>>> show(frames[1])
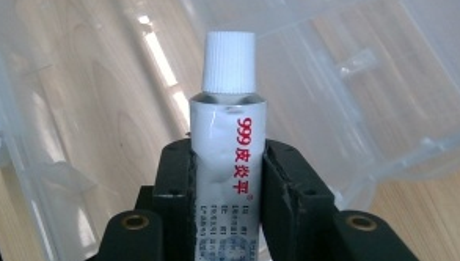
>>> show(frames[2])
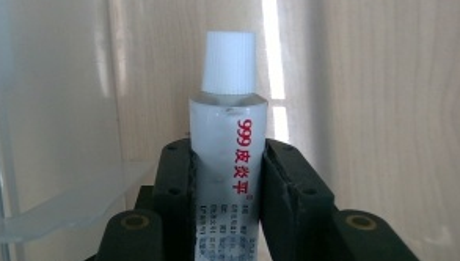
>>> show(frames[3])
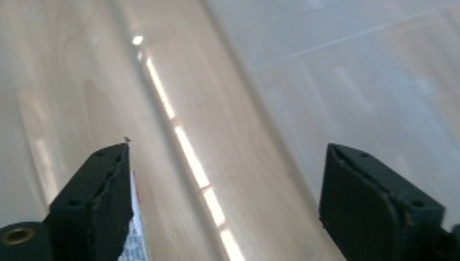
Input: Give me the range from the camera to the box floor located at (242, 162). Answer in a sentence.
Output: It's about 9.5 in away.
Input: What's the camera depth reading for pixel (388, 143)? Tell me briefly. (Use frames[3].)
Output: Around 10.6 in.
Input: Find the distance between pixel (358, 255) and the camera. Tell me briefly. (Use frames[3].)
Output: Depth: 3.3 in.
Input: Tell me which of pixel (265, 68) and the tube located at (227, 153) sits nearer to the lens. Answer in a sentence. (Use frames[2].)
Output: That's the tube located at (227, 153).
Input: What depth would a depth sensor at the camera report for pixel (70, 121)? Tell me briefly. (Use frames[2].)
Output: Depth: 5.8 in.
